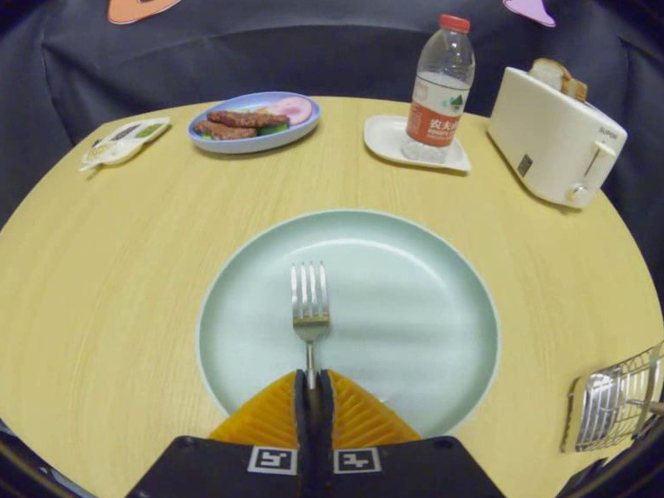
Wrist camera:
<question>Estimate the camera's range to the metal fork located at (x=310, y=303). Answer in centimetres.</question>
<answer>~20 cm.</answer>
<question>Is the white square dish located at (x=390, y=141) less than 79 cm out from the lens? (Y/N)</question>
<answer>Y.</answer>
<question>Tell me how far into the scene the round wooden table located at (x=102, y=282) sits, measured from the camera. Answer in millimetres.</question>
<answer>~204 mm.</answer>
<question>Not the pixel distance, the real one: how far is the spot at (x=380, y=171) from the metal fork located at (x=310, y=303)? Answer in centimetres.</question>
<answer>~21 cm.</answer>
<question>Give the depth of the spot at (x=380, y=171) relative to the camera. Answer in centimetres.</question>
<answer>~33 cm.</answer>
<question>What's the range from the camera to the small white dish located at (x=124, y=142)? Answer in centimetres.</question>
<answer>~36 cm.</answer>
